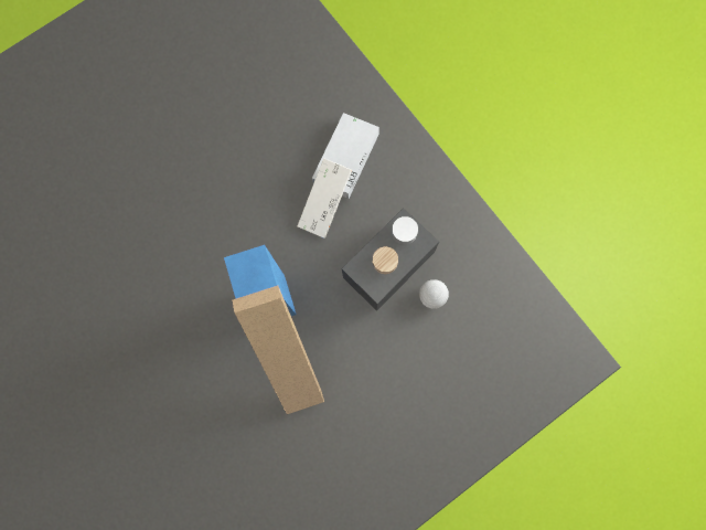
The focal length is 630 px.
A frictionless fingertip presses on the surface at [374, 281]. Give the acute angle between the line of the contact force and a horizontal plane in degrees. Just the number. 90
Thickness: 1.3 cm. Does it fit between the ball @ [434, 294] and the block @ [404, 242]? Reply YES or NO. YES
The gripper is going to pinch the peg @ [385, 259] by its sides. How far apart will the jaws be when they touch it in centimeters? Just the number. 3.3
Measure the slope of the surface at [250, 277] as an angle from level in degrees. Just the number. 0
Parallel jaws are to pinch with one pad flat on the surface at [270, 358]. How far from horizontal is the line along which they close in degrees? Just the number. 31
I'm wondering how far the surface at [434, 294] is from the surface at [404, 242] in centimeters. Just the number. 8.4
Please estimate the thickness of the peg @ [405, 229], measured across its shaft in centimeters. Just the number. 3.3
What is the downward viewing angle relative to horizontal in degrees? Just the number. 78
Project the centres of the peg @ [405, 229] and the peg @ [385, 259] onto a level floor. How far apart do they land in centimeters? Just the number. 4.7
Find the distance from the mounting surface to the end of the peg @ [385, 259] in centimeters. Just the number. 1.5
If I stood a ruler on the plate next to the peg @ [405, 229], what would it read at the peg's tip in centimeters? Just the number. 1.9
